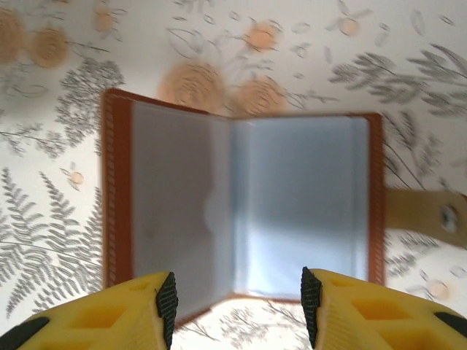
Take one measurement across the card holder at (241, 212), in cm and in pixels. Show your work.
True span ~ 10.4 cm
Edges: (272, 297), (289, 116)
Apparent span = sqrt((289 - 272)**2 + (297 - 116)**2) = 182 px
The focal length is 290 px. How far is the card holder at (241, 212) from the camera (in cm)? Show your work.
Distance from the camera = focal length * true span / apparent span = 290 * 10.4 / 182 = 16.6 cm
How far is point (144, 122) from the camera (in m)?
0.12
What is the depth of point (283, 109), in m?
0.16
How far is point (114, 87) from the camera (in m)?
0.18
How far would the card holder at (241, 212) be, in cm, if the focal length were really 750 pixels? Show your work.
Distance from the camera = focal length * true span / apparent span = 750 * 10.4 / 182 = 42.9 cm
